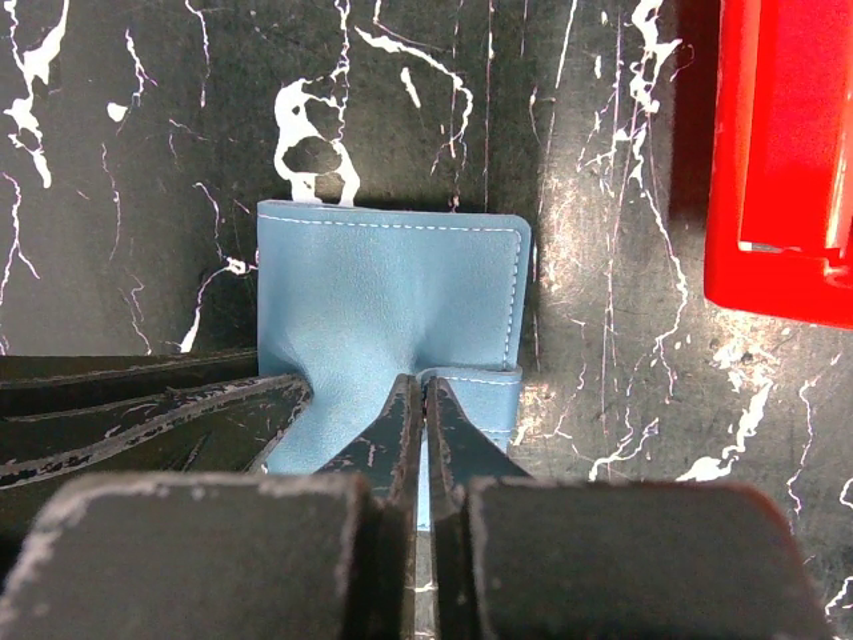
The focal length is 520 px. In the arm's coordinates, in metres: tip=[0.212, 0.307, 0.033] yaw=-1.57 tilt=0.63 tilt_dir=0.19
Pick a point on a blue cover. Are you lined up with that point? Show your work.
Blue cover: pixel (371, 296)
Going straight down, the gripper lands at: (436, 366)
Offset right in the picture ~ -0.016 m
Offset up in the picture ~ 0.027 m
Picture right, in the arm's axes = (cos(yaw), sin(yaw)) = (cos(-1.57), sin(-1.57)) = (0.001, -1.000)
Picture up, in the arm's axes = (-sin(yaw), cos(yaw)) = (1.000, 0.001)
Move = offset right * picture right + offset up * picture up = -0.016 * (0.001, -1.000) + 0.027 * (1.000, 0.001) = (0.027, 0.016) m
Target = tip + move = (0.212, 0.307) + (0.027, 0.016) = (0.239, 0.323) m
Length of the move = sqrt(0.027**2 + 0.016**2) = 0.031 m
Lined up (within 0.02 m)? 0.031 >= 0.02, so no
